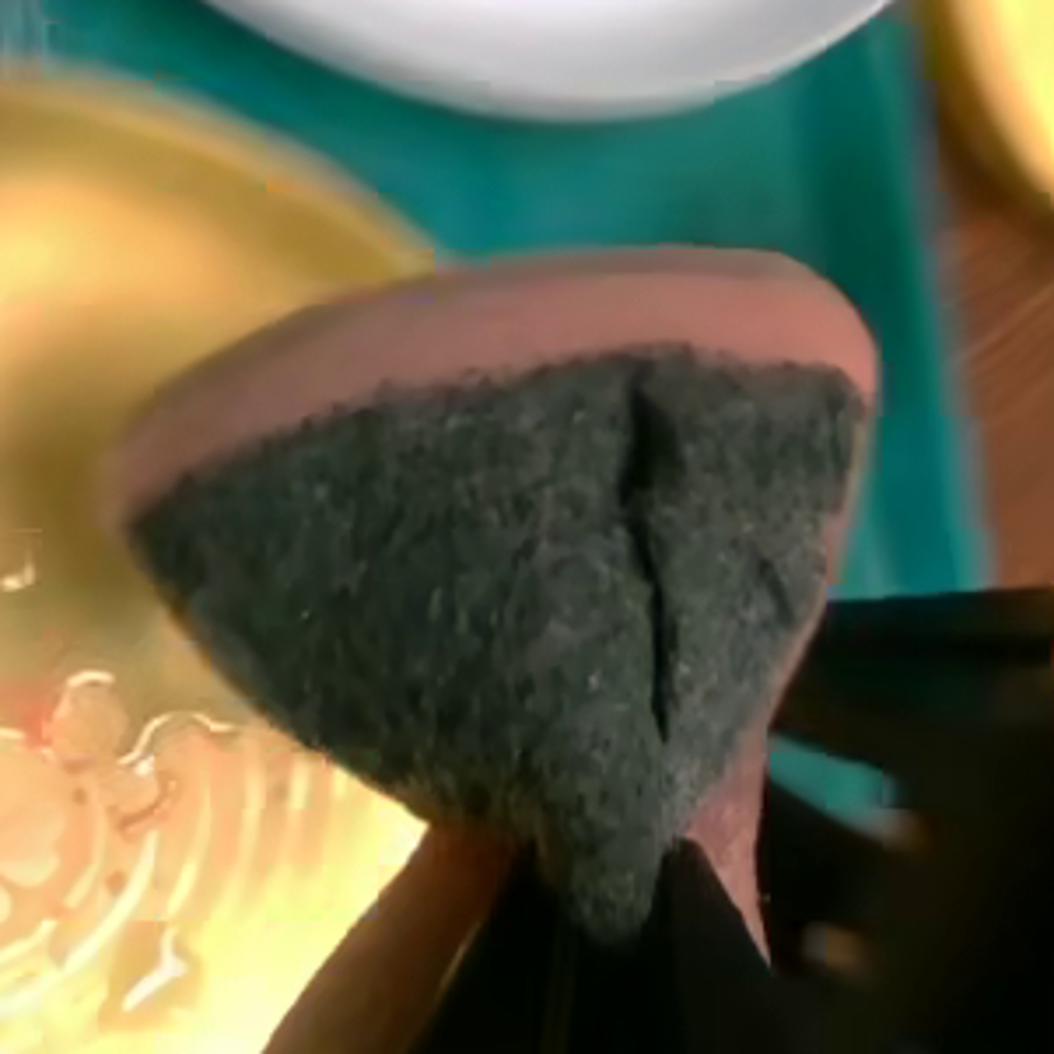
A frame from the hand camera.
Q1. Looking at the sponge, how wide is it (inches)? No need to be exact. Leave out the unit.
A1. 2

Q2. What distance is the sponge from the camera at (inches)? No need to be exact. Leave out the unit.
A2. 3

